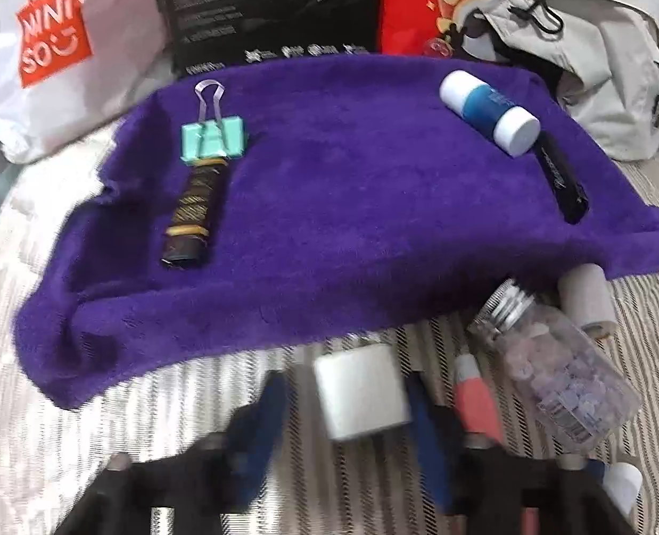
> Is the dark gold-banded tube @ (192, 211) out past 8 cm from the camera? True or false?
True.
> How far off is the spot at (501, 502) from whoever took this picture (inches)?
Roughly 1.9 in.
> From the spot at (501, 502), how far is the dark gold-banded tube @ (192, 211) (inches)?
Estimated: 6.9 in.
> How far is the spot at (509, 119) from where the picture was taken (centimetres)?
I'd estimate 17.9 cm.
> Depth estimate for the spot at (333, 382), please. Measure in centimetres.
I'd estimate 10.3 cm.
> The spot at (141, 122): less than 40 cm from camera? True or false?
True.
